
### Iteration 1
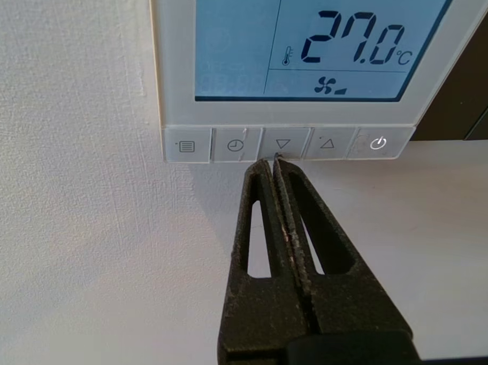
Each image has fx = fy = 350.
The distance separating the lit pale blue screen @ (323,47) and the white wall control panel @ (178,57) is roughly 4 centimeters.
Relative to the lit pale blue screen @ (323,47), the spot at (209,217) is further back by 7 centimeters.
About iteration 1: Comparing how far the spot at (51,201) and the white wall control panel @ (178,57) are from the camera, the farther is the spot at (51,201).

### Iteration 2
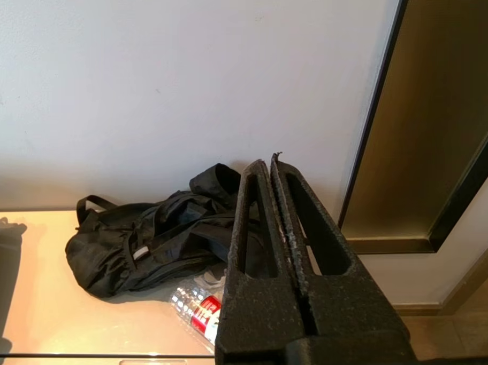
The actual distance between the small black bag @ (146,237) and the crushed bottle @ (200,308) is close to 18 centimeters.
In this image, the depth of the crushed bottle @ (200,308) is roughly 58 centimeters.
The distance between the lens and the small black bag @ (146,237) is 66 centimeters.

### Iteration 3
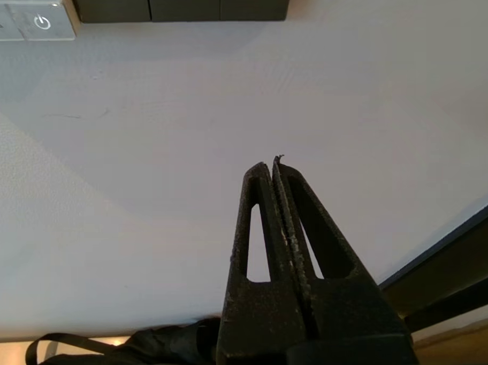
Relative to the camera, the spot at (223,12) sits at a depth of 14 centimeters.

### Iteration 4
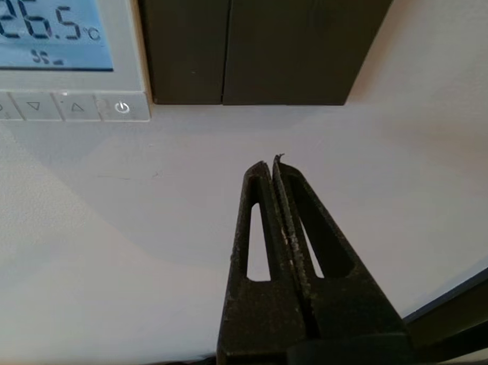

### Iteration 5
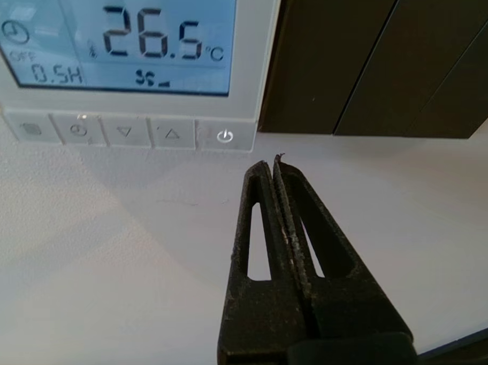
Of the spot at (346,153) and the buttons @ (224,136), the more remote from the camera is the spot at (346,153).
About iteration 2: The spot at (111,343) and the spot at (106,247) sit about 18 centimeters from each other.
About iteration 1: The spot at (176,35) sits 8 centimeters from the camera.
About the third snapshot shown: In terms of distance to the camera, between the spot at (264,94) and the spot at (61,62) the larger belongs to the spot at (264,94).
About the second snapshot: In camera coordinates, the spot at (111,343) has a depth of 61 centimeters.
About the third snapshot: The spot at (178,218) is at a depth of 29 centimeters.
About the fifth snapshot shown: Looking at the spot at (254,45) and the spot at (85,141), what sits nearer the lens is the spot at (254,45).
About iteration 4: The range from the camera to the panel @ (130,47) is 12 centimeters.
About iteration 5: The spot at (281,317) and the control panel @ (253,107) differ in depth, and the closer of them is the spot at (281,317).
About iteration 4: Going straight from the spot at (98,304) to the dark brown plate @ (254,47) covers 32 centimeters.
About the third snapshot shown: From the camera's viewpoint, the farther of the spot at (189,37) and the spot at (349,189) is the spot at (349,189).
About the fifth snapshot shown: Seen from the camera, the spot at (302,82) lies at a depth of 11 centimeters.
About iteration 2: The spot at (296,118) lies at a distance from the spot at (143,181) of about 36 centimeters.
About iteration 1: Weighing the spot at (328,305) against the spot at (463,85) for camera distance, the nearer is the spot at (328,305).
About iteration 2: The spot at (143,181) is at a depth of 75 centimeters.
